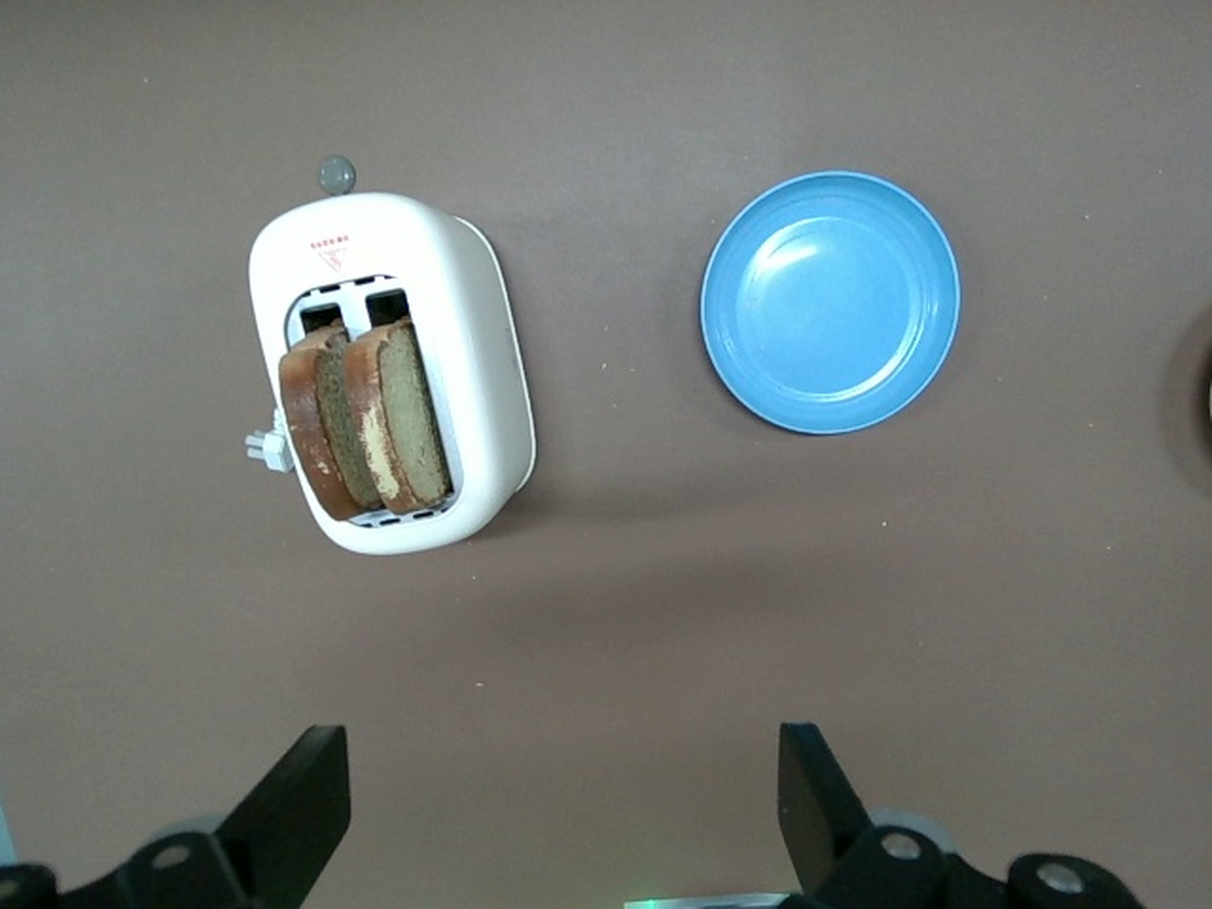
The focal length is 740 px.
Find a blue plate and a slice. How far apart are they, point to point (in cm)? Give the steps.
Blue plate: pixel (830, 285), depth ≈ 57.3 cm
Slice: pixel (309, 370), depth ≈ 38.8 cm
Offset in the image plane ≈ 34.4 cm
Depth offset = 57.3 - 38.8 = 18.5 cm
Distance = sqrt(offset in the image plane^2 + depth offset^2) = sqrt(34.4^2 + 18.5^2) = 39.1 cm
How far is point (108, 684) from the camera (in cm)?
66.8
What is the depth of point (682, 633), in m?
0.640
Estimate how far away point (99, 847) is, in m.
0.701
